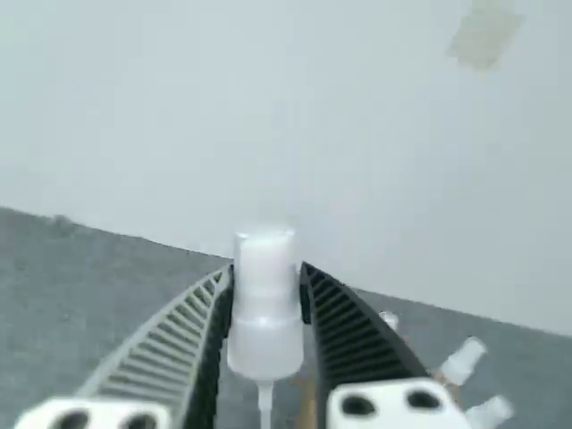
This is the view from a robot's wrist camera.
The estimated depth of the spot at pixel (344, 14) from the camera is 38.3 cm.
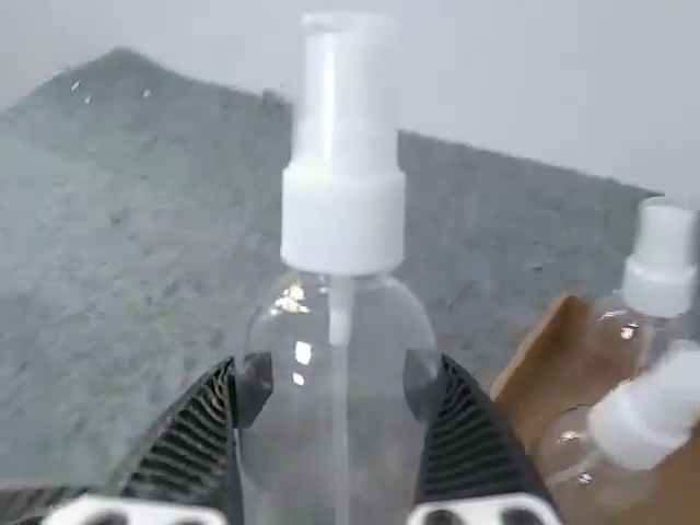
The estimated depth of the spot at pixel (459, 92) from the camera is 52.7 cm.
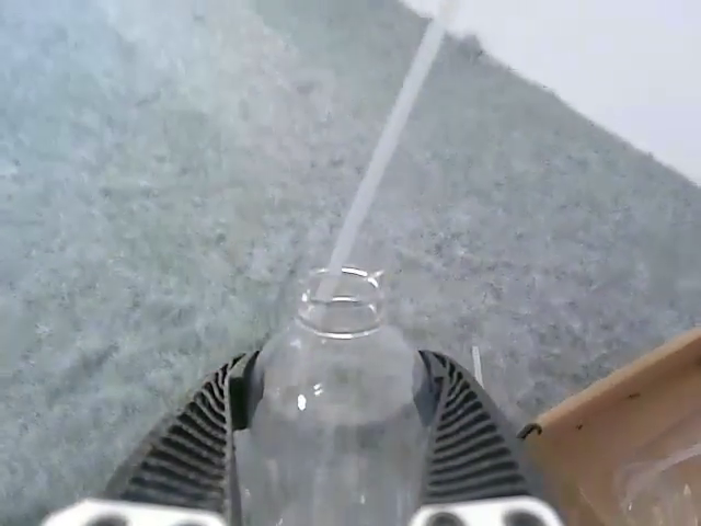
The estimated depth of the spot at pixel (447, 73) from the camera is 40.4 cm.
